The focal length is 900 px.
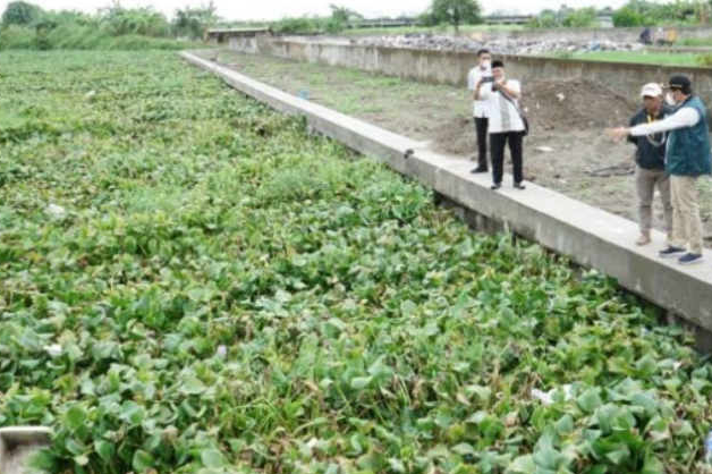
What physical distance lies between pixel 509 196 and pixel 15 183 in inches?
238

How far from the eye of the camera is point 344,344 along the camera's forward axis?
17.2 ft

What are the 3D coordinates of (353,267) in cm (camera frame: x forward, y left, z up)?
(677, 2, -23)

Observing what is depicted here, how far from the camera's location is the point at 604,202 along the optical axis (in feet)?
25.5

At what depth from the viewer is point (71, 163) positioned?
38.0ft

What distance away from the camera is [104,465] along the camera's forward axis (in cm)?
411

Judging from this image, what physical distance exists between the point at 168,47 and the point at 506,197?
133ft

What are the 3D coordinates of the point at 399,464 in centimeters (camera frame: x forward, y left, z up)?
(396, -19, -100)

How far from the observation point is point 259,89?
19.1 m

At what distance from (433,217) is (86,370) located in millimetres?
4209

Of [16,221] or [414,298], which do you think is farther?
[16,221]

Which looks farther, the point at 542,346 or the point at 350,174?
the point at 350,174

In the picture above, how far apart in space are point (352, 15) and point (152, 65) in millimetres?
34413

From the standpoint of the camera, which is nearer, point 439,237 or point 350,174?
point 439,237

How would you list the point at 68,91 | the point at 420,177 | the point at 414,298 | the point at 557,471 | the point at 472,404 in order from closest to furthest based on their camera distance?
the point at 557,471 → the point at 472,404 → the point at 414,298 → the point at 420,177 → the point at 68,91

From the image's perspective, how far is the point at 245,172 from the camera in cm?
1053

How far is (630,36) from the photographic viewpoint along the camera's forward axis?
31.6 m

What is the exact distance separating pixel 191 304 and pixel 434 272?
1.77 metres

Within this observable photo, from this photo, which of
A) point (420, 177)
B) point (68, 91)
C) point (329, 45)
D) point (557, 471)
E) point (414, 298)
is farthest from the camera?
point (329, 45)

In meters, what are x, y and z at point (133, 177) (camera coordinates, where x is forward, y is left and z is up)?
(10.81, 2.67, 0.71)

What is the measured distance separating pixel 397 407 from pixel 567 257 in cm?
256

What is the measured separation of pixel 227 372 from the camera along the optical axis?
493cm

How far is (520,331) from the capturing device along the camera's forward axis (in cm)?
538
